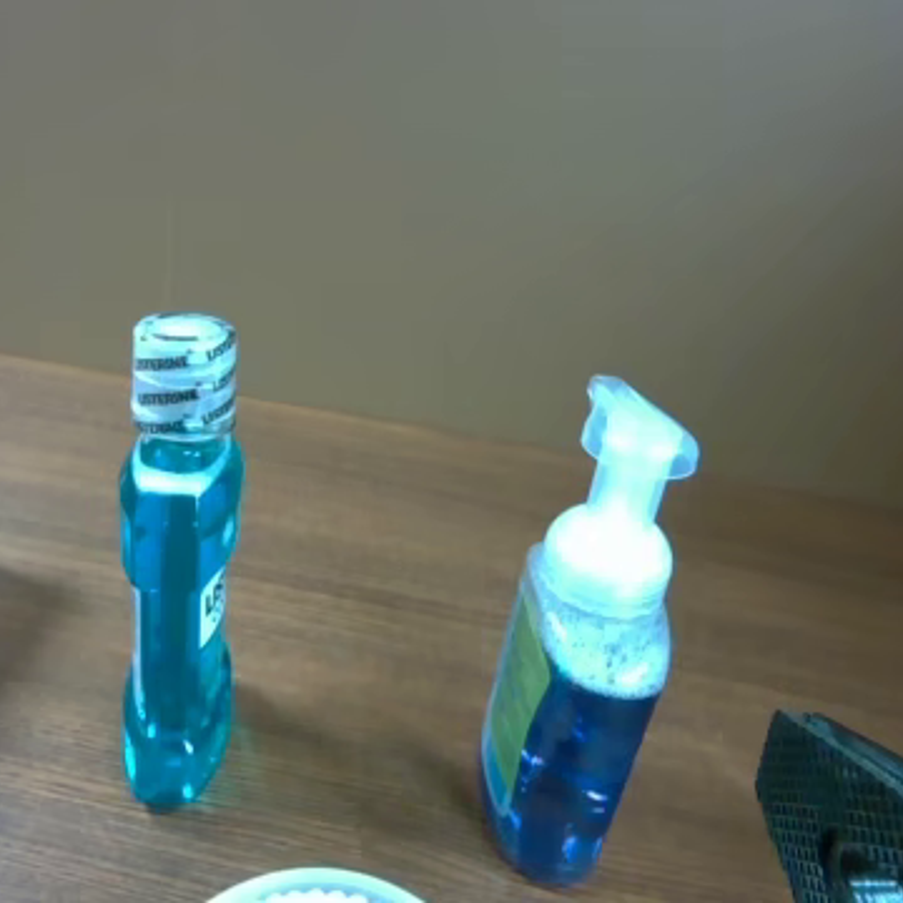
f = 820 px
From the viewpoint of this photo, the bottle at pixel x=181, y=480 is 24.4 centimetres away.
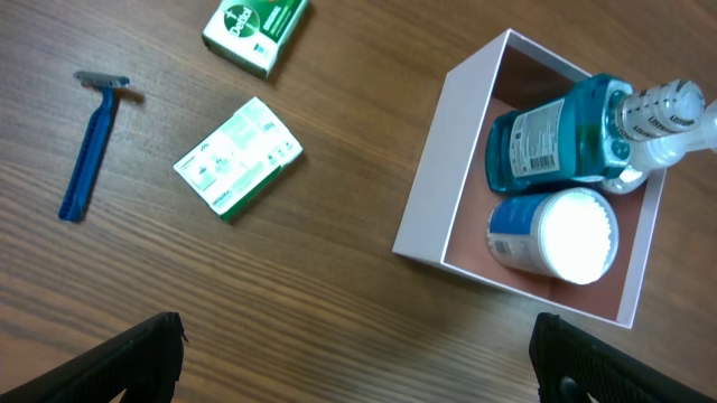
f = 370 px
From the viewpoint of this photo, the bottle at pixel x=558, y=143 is 27.9 centimetres away.
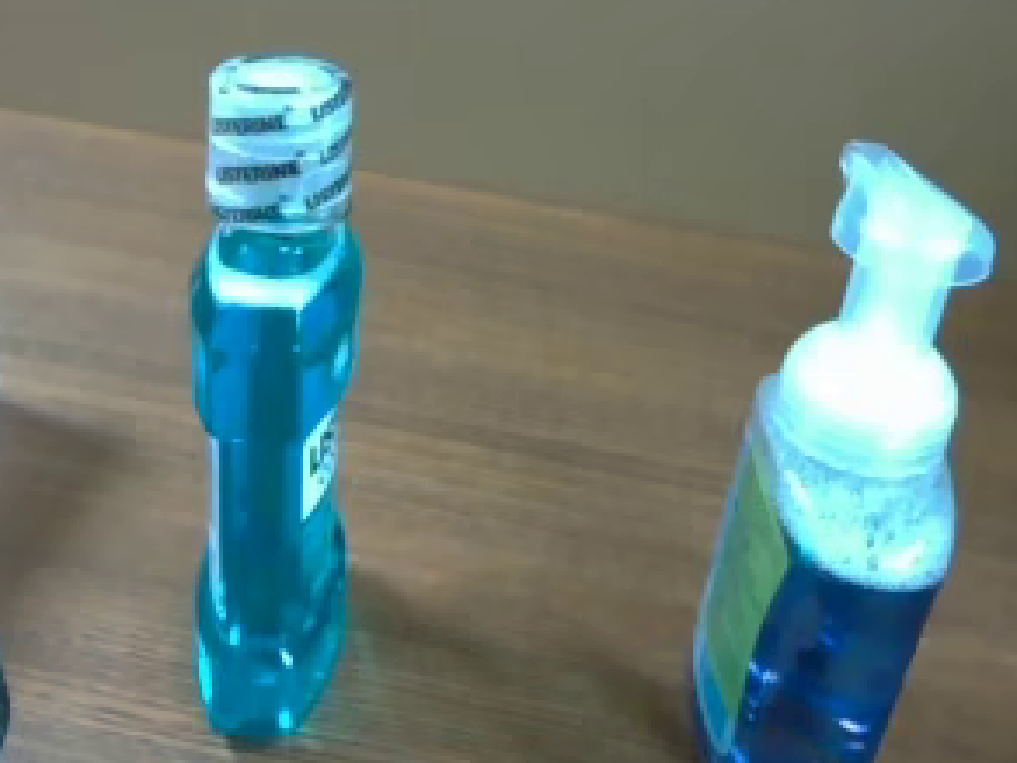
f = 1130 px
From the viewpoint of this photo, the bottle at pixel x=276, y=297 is 24.2 centimetres away.
